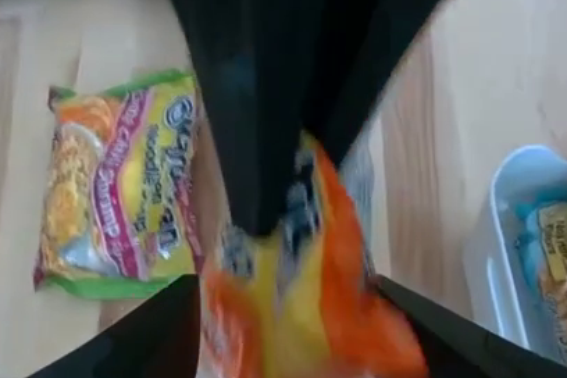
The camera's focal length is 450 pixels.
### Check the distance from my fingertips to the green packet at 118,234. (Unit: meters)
0.170

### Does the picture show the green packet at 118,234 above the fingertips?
yes

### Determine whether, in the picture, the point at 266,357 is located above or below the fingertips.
below

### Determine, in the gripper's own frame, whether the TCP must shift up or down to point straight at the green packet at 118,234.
down

